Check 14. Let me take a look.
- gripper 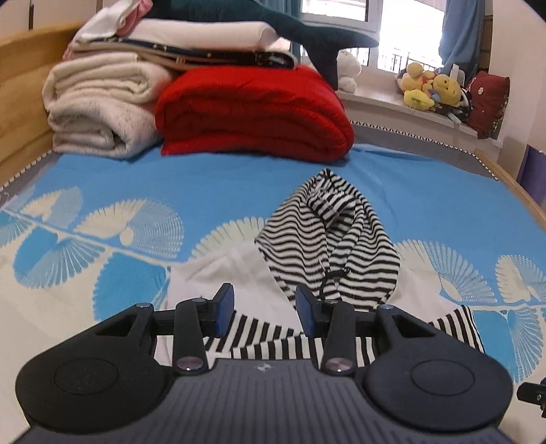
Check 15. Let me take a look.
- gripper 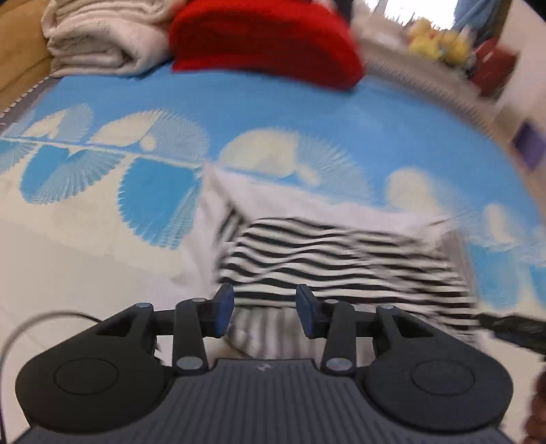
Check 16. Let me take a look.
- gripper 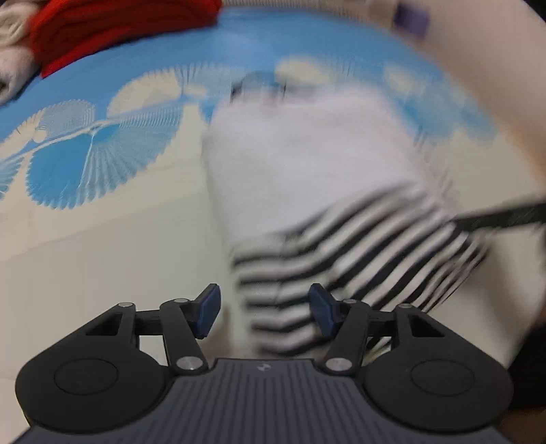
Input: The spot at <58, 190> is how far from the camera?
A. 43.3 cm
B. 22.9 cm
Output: B
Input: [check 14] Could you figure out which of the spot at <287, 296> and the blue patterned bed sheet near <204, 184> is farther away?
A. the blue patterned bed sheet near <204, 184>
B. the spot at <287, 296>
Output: A
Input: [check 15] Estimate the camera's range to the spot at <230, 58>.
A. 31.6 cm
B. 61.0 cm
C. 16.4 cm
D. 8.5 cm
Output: B
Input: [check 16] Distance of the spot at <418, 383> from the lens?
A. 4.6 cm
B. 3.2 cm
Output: A
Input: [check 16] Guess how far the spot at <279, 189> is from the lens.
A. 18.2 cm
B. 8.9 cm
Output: A
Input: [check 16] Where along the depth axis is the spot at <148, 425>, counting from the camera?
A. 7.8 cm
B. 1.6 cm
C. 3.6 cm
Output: C
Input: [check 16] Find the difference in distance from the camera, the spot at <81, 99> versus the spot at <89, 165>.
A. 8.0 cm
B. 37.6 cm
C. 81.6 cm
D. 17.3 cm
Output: A
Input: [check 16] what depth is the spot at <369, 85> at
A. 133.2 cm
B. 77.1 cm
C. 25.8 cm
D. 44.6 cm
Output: D
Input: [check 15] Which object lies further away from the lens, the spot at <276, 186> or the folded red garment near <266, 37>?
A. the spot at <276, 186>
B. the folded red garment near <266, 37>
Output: B
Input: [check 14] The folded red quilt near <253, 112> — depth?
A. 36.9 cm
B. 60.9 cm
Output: B
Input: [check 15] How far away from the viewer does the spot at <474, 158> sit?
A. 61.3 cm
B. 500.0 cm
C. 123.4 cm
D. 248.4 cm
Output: A
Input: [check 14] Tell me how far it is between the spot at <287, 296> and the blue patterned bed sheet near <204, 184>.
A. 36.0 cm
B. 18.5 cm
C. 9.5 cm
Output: A
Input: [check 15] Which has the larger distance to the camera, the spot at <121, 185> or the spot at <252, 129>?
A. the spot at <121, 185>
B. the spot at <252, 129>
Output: B
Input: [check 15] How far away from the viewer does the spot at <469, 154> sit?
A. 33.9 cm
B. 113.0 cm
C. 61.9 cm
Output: C
